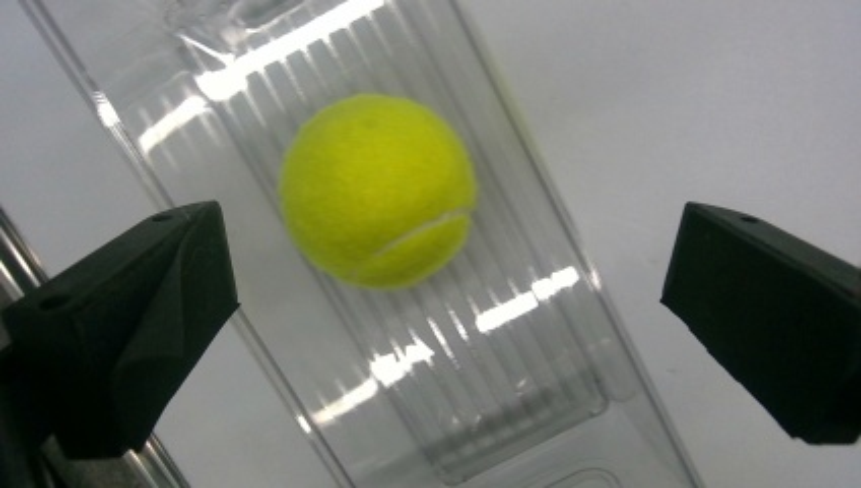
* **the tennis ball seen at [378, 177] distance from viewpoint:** 12.9 centimeters
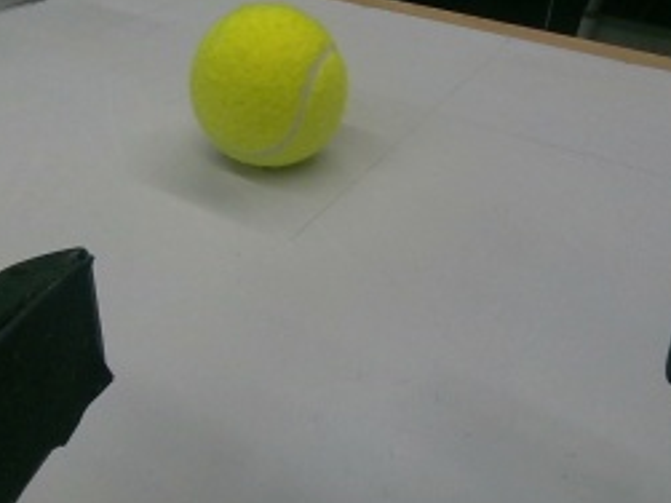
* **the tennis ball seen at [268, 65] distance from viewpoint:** 21.3 centimeters
